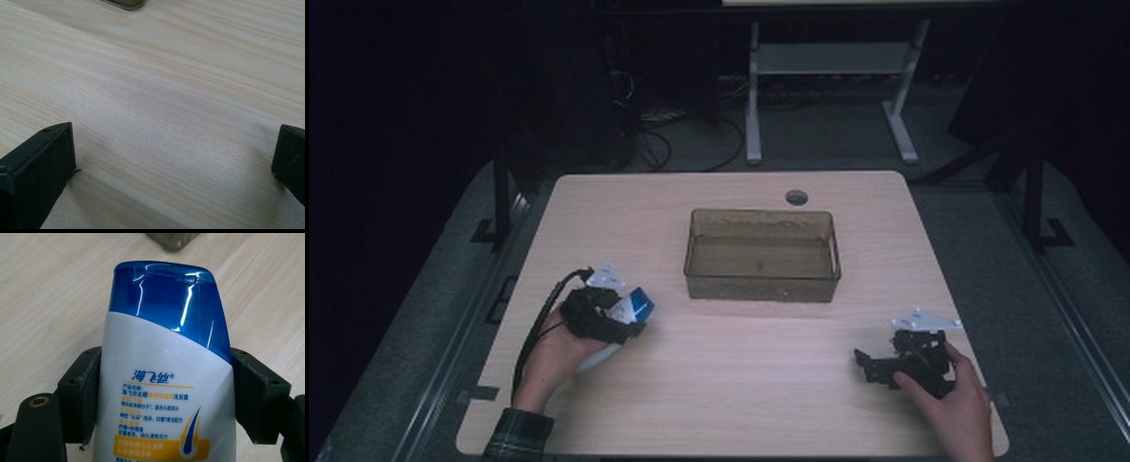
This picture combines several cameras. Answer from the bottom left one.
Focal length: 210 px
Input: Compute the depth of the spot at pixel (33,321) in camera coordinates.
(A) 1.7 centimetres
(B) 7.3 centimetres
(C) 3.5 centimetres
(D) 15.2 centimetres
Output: (D)
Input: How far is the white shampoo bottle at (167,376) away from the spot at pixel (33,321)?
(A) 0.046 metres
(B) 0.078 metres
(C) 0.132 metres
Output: (C)
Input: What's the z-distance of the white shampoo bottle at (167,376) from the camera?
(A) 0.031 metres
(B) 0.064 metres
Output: (B)
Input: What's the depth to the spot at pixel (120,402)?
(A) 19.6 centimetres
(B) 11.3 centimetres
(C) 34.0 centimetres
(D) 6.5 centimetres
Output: (D)
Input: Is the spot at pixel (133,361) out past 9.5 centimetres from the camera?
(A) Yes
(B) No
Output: (B)
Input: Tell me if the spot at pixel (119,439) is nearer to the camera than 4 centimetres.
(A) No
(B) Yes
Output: (A)
